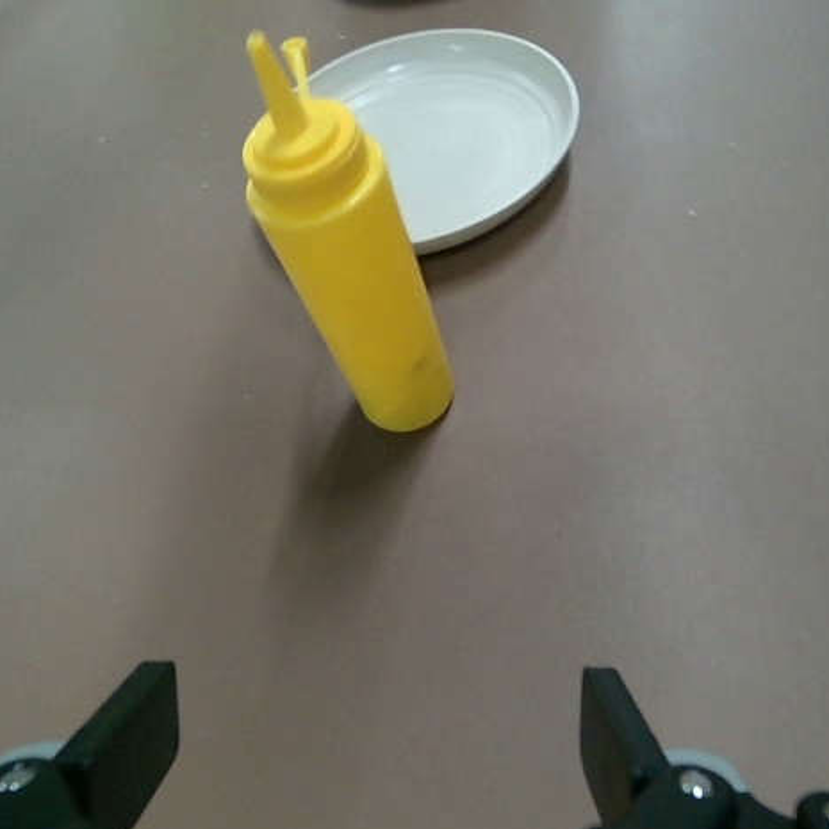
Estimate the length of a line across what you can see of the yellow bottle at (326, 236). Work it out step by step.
True size ≈ 4.4 cm
Edge pixels: (281, 262), (395, 198)
Size in the image = √((395 − 281)² + (262 − 198)²) = 131 px
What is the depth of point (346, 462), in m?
0.319
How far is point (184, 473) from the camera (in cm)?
33.5
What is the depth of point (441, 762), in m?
0.245
